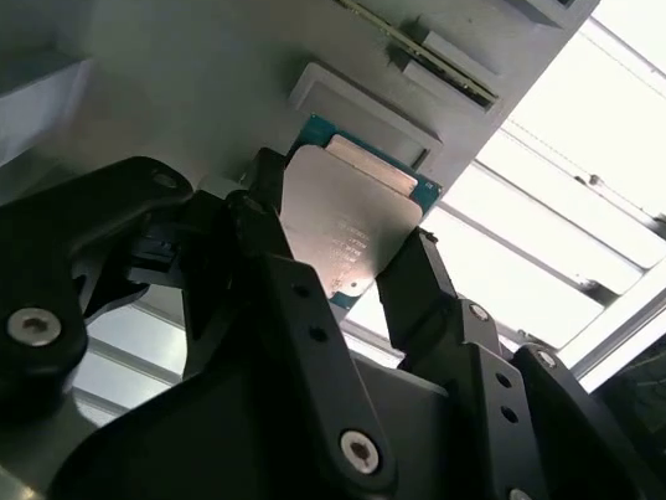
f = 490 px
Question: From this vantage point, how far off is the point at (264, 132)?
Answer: About 187 millimetres

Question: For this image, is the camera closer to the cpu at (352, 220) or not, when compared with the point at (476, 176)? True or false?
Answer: True

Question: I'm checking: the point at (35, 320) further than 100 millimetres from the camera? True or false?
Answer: False

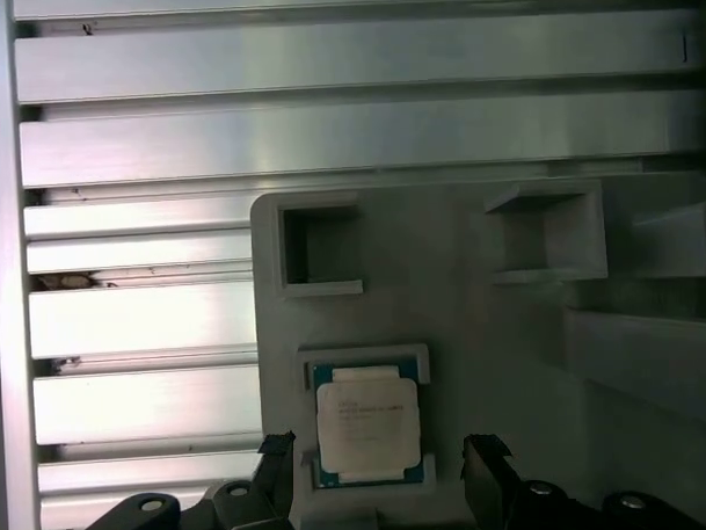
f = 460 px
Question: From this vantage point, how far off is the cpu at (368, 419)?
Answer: About 192 millimetres

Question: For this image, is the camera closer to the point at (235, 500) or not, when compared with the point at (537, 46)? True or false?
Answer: True

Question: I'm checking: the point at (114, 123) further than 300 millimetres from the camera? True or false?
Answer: False

